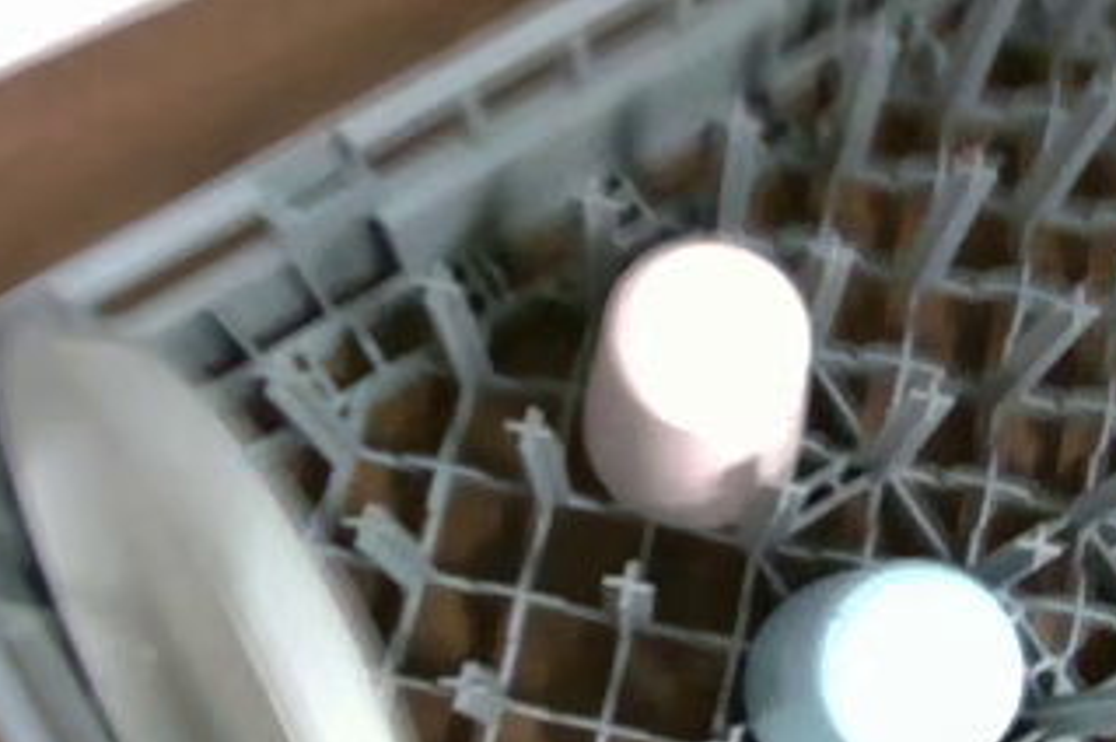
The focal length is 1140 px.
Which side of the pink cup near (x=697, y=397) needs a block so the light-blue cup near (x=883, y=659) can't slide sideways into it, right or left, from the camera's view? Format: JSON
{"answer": "right"}
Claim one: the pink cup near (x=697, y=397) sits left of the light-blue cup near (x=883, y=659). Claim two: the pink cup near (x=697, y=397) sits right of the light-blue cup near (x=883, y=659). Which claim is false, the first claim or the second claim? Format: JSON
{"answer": "the second claim"}
